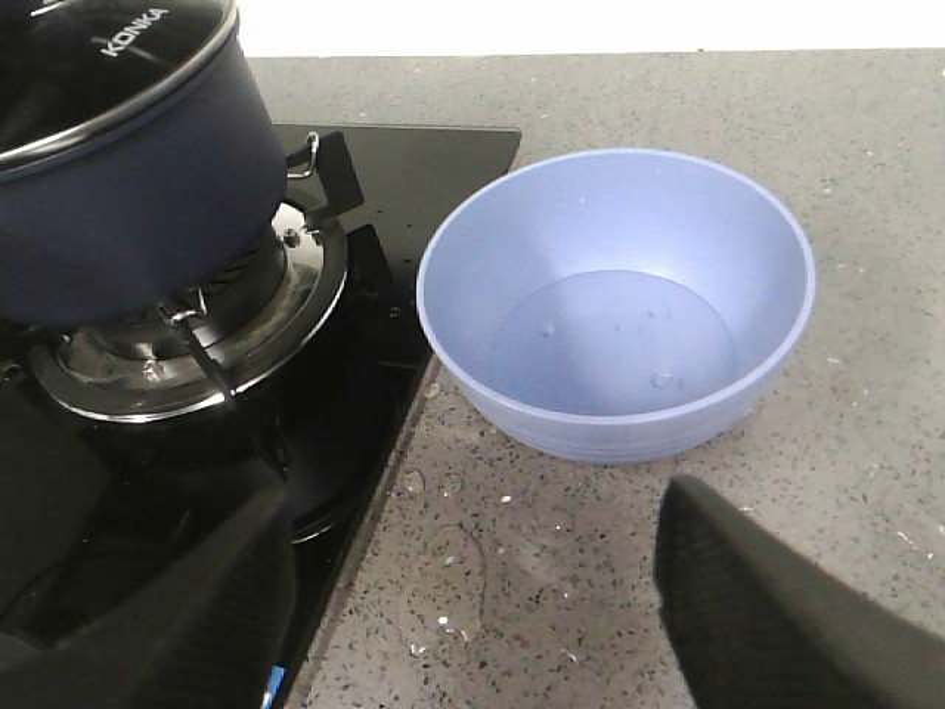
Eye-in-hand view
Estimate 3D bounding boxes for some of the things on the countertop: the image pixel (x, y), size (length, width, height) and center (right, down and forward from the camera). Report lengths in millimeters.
1. light blue bowl: [613, 305], [146, 142, 74], [57, -11, 301] mm

